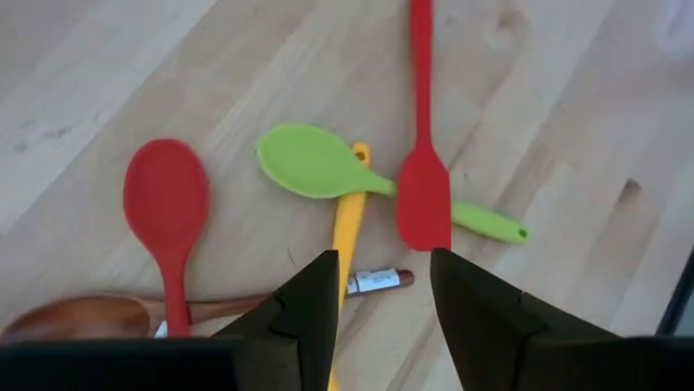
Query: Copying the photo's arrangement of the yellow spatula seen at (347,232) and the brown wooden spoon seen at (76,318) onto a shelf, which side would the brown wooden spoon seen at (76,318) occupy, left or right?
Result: left
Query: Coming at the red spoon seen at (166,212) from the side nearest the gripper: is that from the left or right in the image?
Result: right
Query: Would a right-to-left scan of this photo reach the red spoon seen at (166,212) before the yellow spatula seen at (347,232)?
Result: no
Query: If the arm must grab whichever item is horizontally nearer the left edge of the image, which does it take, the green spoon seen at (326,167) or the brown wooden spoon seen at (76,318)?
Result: the brown wooden spoon
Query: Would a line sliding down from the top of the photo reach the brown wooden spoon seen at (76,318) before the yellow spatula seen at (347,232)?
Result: no
